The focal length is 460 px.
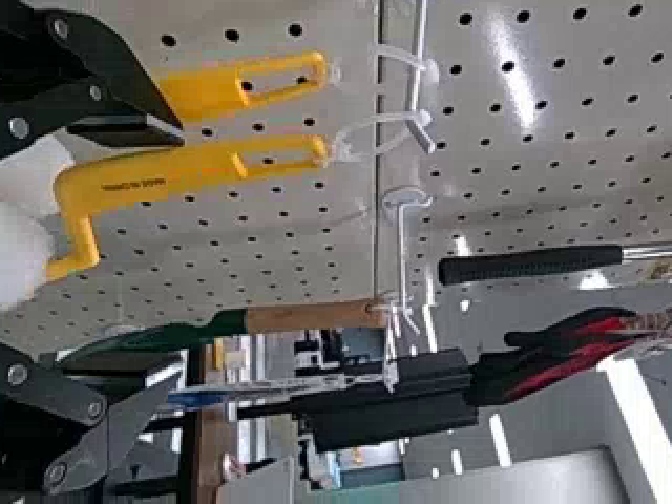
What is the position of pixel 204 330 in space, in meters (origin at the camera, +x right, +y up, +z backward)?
(-0.083, -0.050, -0.299)

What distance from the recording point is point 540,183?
0.340m

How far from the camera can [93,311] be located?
458mm

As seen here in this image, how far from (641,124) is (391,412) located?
69.54 inches

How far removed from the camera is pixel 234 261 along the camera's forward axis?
0.399m

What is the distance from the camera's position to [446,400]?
74.59 inches

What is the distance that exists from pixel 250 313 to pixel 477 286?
0.286 meters

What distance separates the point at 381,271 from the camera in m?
0.443

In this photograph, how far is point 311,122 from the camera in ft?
0.894

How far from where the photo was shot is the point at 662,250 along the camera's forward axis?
1.042 feet

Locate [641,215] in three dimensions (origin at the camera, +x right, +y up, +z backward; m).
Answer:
(0.282, 0.034, -0.392)

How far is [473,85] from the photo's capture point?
0.828 ft

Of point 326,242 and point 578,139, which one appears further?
point 326,242

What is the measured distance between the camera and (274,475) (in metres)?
1.408

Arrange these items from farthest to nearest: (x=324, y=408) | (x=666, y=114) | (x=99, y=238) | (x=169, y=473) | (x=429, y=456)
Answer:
(x=429, y=456) > (x=169, y=473) > (x=324, y=408) > (x=99, y=238) > (x=666, y=114)

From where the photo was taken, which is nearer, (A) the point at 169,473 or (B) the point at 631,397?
(B) the point at 631,397

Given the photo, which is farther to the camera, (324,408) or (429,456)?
(429,456)

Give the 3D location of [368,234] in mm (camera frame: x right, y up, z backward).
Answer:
(28, 15, -383)

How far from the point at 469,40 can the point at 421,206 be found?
0.138 meters

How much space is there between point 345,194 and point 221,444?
55.73 inches

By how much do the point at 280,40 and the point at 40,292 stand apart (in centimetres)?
33.1

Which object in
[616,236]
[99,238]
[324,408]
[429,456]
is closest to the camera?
[99,238]

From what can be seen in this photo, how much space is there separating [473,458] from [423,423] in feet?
6.242
